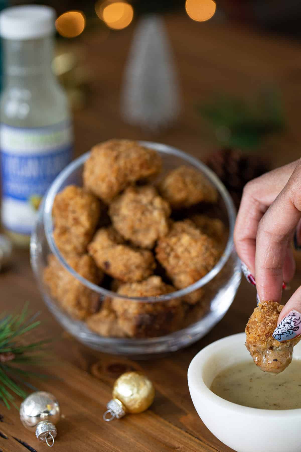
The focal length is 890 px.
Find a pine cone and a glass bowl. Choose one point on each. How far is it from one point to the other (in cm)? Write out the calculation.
Pine cone: at (236, 169), depth ~ 76.4 cm
Glass bowl: at (162, 313), depth ~ 60.4 cm
Offset in the image plane ~ 12.6 cm
Depth offset = 76.4 - 60.4 = 16.0 cm
Total distance = sqrt(offset in the image plane**2 + depth offset**2) = sqrt(12.6**2 + 16.0**2) = 20.4 cm
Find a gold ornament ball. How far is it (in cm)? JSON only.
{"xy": [134, 391], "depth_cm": 58.1}
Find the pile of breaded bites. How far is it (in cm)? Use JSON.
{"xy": [132, 241], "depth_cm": 63.7}
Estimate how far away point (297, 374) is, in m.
0.559
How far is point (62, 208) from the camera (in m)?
0.653
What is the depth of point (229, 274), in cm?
63.4
